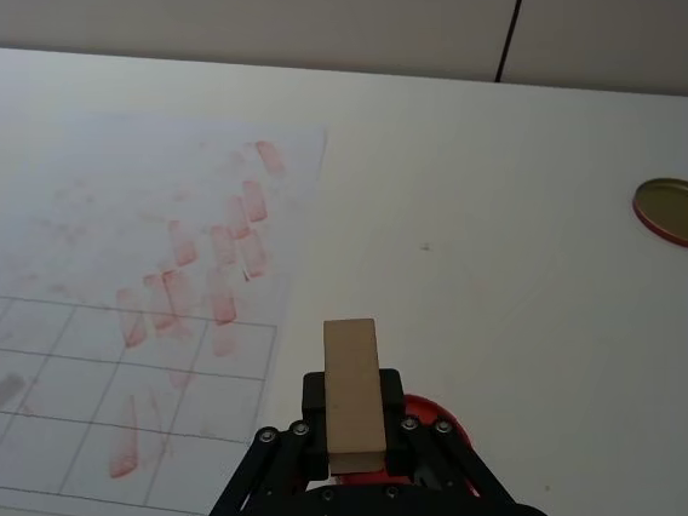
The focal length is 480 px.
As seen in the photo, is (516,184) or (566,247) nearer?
(566,247)

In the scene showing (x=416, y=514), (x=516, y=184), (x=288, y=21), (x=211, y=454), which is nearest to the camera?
(x=416, y=514)

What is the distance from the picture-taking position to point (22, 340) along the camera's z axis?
260 millimetres

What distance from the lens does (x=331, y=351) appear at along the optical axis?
16.6cm

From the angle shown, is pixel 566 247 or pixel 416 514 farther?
pixel 566 247

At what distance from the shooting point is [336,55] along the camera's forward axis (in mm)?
428

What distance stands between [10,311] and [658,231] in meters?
0.40

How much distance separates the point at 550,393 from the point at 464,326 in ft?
0.18

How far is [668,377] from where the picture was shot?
0.25 metres

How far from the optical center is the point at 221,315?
273 mm

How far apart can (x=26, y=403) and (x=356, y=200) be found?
223 millimetres

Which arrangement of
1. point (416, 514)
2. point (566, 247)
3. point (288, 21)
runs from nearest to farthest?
point (416, 514) → point (566, 247) → point (288, 21)

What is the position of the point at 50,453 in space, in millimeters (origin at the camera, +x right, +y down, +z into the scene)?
(-141, 94, 225)

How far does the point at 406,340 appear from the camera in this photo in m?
0.27

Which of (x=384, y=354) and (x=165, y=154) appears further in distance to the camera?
(x=165, y=154)

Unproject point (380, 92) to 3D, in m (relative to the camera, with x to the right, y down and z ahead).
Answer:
(0.031, -0.139, 0.402)

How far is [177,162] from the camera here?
347mm

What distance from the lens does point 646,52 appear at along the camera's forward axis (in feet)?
1.29

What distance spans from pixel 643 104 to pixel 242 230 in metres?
0.34

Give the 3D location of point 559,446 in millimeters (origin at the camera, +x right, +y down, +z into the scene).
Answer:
(104, 91, 228)

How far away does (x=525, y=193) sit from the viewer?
1.088ft

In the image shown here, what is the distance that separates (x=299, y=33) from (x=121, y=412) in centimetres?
33.6

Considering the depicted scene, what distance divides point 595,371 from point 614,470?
0.168ft
